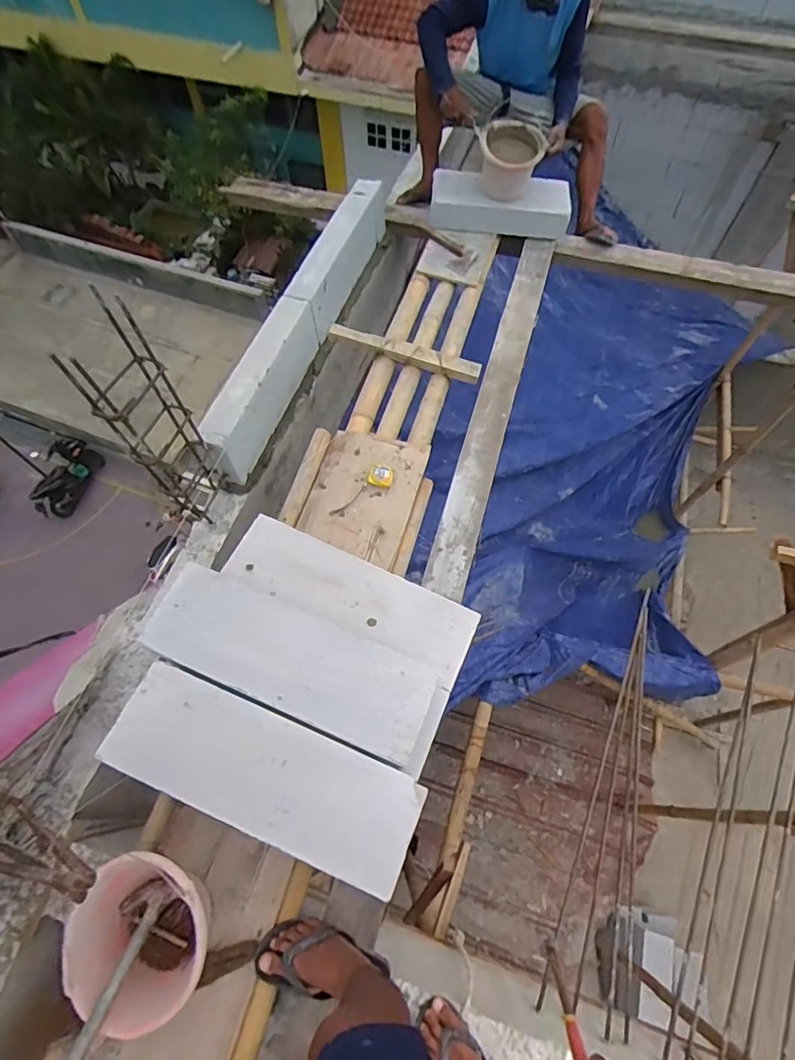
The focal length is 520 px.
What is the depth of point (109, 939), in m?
0.838
